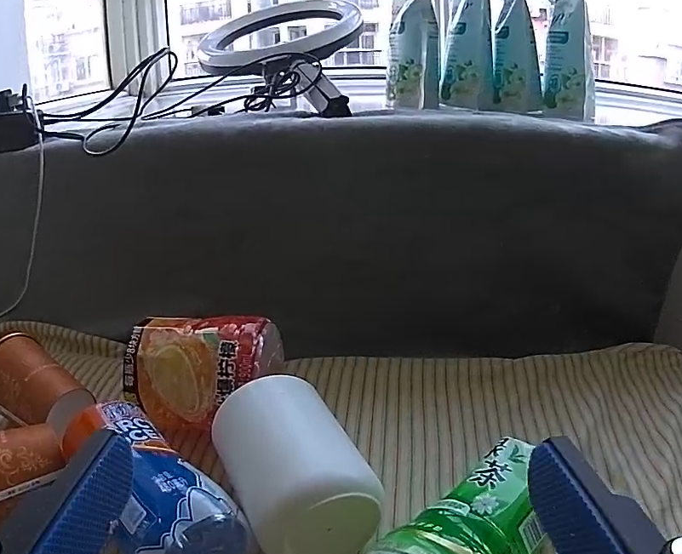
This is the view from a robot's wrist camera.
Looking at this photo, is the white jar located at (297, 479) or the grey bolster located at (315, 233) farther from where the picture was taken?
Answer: the grey bolster
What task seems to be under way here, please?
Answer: The gripper seems to be reaching in to pick up one of the items lying on the striped fabric.
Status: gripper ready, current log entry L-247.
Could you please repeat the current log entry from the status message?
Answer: Log entry L-247.
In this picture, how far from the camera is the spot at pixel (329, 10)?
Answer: 29.9 inches
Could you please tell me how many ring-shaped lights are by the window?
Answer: There is one ring-shaped light by the window.
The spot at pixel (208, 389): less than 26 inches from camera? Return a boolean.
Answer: true
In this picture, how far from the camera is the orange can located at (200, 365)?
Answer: 12.7 inches
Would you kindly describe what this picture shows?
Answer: Several drink bottles, a plain white cylindrical container and some orange cylinders lie on a striped fabric surface in front of a grey padded back, with a ring light and pale green packages by the window behind.
